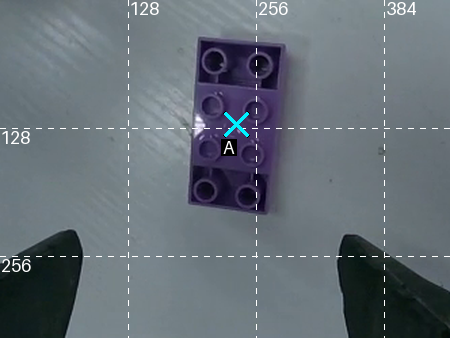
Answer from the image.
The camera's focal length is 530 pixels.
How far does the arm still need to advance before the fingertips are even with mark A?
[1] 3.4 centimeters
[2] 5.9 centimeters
2
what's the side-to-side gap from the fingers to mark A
0.8 centimeters right
